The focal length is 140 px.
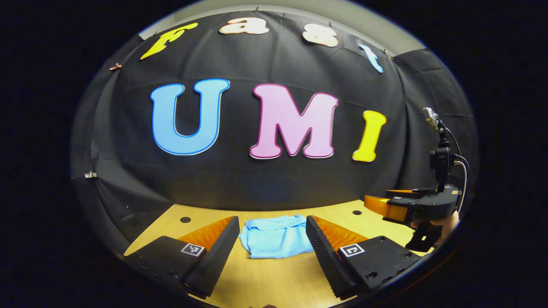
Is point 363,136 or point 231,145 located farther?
point 363,136

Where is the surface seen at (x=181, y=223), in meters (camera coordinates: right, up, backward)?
(-0.394, -0.315, -0.406)

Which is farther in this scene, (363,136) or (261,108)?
(363,136)

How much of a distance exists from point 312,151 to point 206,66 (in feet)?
1.92

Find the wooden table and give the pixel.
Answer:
(274, 278)

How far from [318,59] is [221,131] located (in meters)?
0.56

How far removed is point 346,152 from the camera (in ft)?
1.93

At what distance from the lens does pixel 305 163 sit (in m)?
0.55

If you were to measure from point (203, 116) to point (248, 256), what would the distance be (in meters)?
0.54

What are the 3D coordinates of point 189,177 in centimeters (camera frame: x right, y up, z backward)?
(-35.1, -9.3, -47.5)

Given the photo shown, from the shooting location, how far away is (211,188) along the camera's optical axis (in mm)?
514

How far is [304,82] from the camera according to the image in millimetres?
474

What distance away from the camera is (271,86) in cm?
44.8

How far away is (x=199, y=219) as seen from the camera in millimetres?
473

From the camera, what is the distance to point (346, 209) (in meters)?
0.63

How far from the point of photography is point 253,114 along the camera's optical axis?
45.6 cm

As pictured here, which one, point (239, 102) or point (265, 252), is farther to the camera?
point (239, 102)

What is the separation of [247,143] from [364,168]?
61.6 centimetres

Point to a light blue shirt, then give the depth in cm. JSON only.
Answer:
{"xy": [274, 236], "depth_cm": 42.9}
